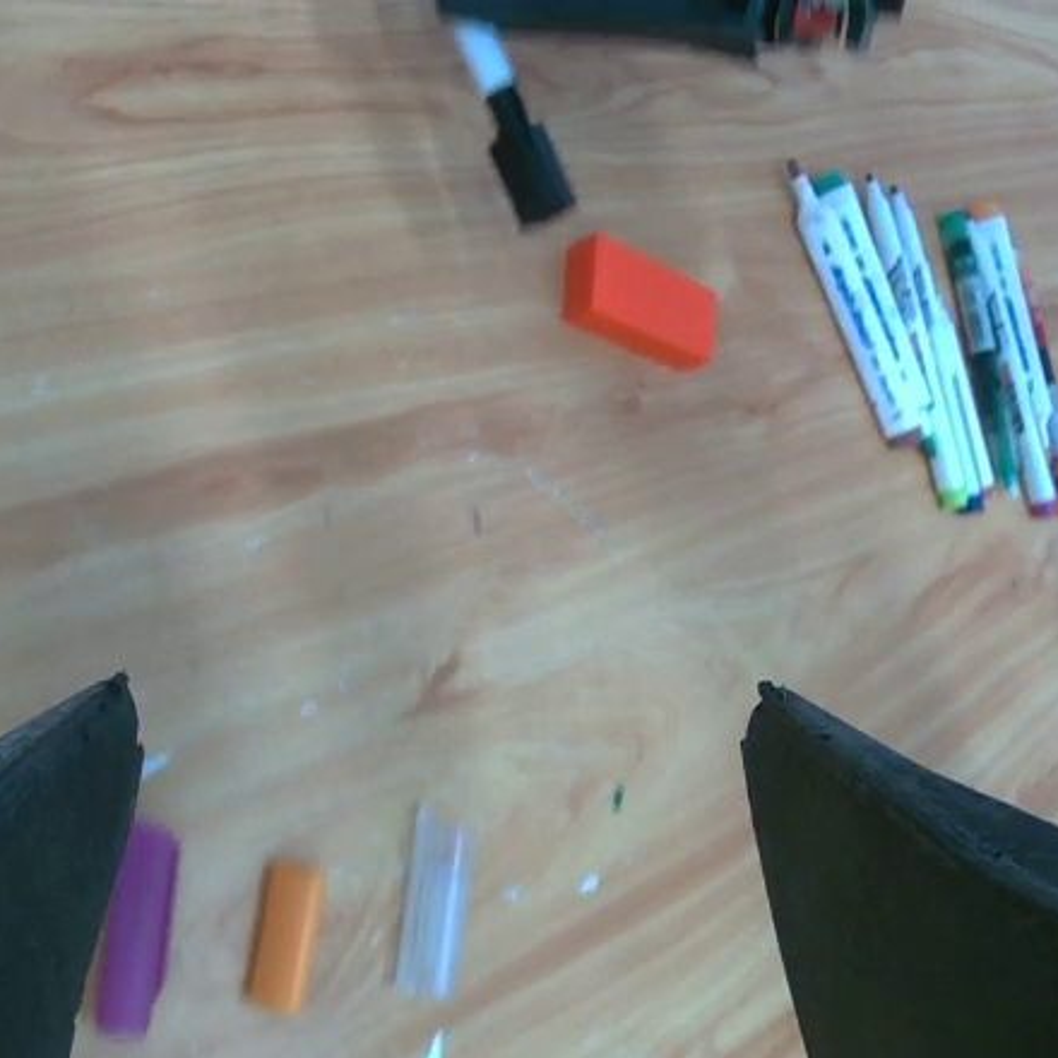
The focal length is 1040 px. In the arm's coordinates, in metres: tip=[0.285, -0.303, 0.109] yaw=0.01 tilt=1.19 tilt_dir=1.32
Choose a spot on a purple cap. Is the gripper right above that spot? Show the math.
Purple cap: at (147, 878)
Spot straight below the gripper: (204, 745)
Offset right in the image ~ -0.013 m
Offset up in the image ~ -0.028 m
Image right, in the arm's axes = (cos(yaw), sin(yaw)) = (cos(0.01), sin(0.01)) = (1.000, 0.010)
Image up, in the arm's axes = (-sin(yaw), cos(yaw)) = (-0.010, 1.000)
Move = offset right * image right + offset up * image up = -0.013 * (1.000, 0.010) + (-0.028) * (-0.010, 1.000) = (-0.013, -0.028) m
Goal = tip + move = (0.285, -0.303) + (-0.013, -0.028) = (0.272, -0.331) m
Length of the move = sqrt((-0.013)**2 + (-0.028)**2) = 0.031 m
Lined up (within 0.02 m)? 0.031 >= 0.02, so no
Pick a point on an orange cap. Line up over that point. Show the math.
Orange cap: at (289, 912)
Spot straight below the gripper: (204, 745)
Offset right in the image ~ 0.019 m
Offset up in the image ~ -0.035 m
Image right, in the arm's axes = (cos(yaw), sin(yaw)) = (cos(0.01), sin(0.01)) = (1.000, 0.010)
Image up, in the arm's axes = (-sin(yaw), cos(yaw)) = (-0.010, 1.000)
Move = offset right * image right + offset up * image up = 0.019 * (1.000, 0.010) + (-0.035) * (-0.010, 1.000) = (0.019, -0.035) m
Goal = tip + move = (0.285, -0.303) + (0.019, -0.035) = (0.304, -0.338) m
Length of the move = sqrt(0.019**2 + (-0.035)**2) = 0.040 m
Lined up before moving (within 0.02 m)? 0.040 >= 0.02, so no
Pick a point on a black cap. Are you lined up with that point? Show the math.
Black cap: at (522, 150)
Spot straight below the gripper: (204, 745)
Offset right in the image ~ 0.055 m
Offset up in the image ~ 0.144 m
Image right, in the arm's axes = (cos(yaw), sin(yaw)) = (cos(0.01), sin(0.01)) = (1.000, 0.010)
Image up, in the arm's axes = (-sin(yaw), cos(yaw)) = (-0.010, 1.000)
Move = offset right * image right + offset up * image up = 0.055 * (1.000, 0.010) + 0.144 * (-0.010, 1.000) = (0.054, 0.145) m
Goal = tip + move = (0.285, -0.303) + (0.054, 0.145) = (0.339, -0.158) m
Length of the move = sqrt(0.054**2 + 0.145**2) = 0.155 m
Lined up (within 0.02 m)? 0.155 >= 0.02, so no
